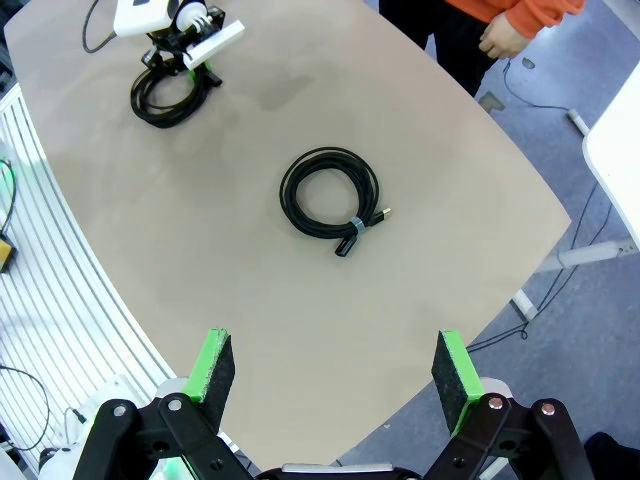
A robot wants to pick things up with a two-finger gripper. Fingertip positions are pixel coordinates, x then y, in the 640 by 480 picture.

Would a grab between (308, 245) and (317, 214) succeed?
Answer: Yes

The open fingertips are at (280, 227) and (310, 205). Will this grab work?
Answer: Yes

